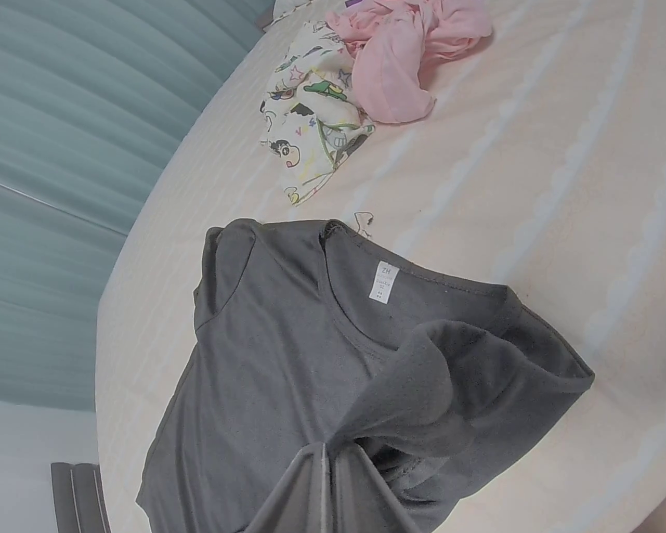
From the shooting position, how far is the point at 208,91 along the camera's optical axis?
1292 mm

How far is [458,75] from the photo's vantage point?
26.5cm

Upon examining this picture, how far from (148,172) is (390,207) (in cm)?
157.6

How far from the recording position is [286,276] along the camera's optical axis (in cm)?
29.2

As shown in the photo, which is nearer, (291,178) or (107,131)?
(291,178)

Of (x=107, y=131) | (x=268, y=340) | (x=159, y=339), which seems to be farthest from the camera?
(x=107, y=131)

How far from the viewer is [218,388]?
0.29 m

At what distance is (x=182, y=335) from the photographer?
39.6cm

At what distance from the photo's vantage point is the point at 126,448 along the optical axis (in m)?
0.43

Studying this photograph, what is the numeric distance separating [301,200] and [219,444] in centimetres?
30.9

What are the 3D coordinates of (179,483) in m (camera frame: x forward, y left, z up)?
(0.267, 0.217, -0.297)

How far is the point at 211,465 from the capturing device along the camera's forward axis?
0.25 meters

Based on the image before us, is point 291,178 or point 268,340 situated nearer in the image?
point 268,340

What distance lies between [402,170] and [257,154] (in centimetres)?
30.2

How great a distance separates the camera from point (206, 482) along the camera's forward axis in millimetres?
245

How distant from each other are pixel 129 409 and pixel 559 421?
0.73m

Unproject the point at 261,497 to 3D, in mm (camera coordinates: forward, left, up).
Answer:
(200, 70, -224)

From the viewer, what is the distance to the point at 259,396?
0.825ft

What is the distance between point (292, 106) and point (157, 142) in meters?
1.35

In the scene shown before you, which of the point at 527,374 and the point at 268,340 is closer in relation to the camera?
the point at 527,374

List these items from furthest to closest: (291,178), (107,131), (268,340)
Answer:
1. (107,131)
2. (291,178)
3. (268,340)

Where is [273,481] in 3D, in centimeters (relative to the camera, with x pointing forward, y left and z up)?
(20.1, 5.6, -20.0)

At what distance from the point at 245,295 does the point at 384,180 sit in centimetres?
21.0
